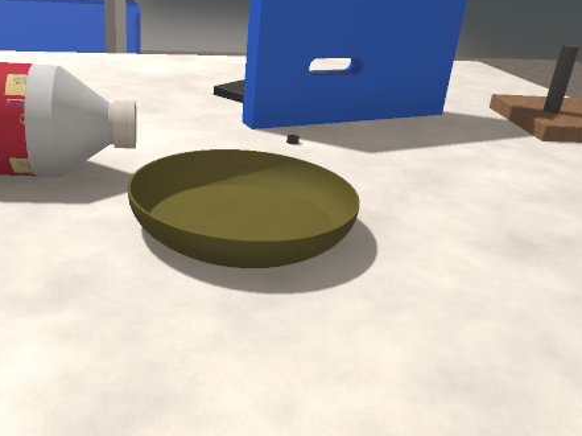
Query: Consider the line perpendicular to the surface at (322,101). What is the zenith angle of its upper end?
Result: 90 degrees
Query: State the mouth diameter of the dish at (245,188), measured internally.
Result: 127 mm
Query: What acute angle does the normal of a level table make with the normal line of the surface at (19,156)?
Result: 69 degrees
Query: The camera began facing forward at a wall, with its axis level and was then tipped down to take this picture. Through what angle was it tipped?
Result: 25 degrees
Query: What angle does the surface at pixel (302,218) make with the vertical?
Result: 90 degrees
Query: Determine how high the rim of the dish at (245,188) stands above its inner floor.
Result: 20 mm
